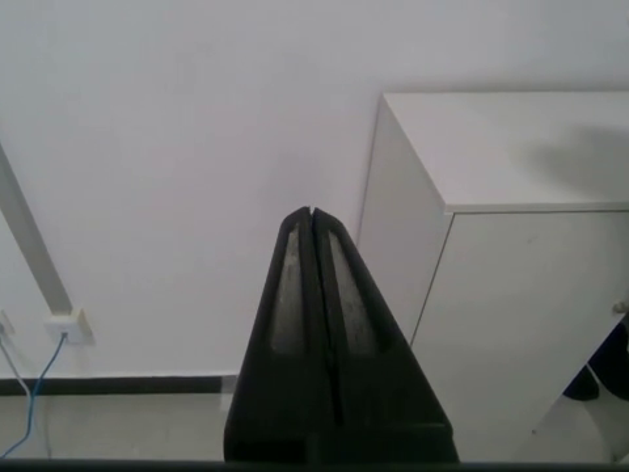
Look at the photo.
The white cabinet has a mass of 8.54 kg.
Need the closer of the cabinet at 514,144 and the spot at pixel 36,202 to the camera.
The cabinet at 514,144
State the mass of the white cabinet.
The white cabinet has a mass of 8.54 kg.
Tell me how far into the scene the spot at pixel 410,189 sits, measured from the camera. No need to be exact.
Roughly 45cm
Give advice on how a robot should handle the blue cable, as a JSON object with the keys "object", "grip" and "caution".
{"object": "blue cable", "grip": "pinch gently, close to the plug if unplugging", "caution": "avoid yanking, kinking or snagging the cable"}
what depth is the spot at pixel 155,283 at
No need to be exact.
Roughly 73cm
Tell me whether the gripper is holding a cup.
No, the gripper is not holding a cup.
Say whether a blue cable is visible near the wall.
Yes, a blue cable is visible near the wall on the left.
